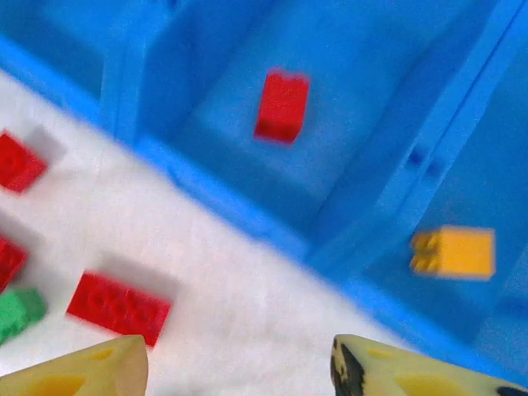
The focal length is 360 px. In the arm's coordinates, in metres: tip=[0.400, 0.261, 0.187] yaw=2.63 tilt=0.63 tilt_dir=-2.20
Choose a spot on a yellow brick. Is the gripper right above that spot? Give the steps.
Yellow brick: pixel (453, 253)
Spot straight below the gripper: (217, 305)
Error right in the picture ≈ 0.162 m
Error up in the picture ≈ 0.036 m
Picture right, in the arm's axes = (cos(yaw), sin(yaw)) = (cos(2.63), sin(2.63)) = (-0.872, 0.490)
Picture up, in the arm's axes = (-sin(yaw), cos(yaw)) = (-0.490, -0.872)
Move = error right × picture right + error up × picture up = 0.162 × (-0.872, 0.490) + 0.036 × (-0.490, -0.872) = (-0.159, 0.048) m
Target = tip + move = (0.400, 0.261) + (-0.159, 0.048) = (0.241, 0.309) m
Length of the move = √((-0.159)² + 0.048²) = 0.166 m
Lined up (within 0.02 m)? 0.166 ≥ 0.02, so no
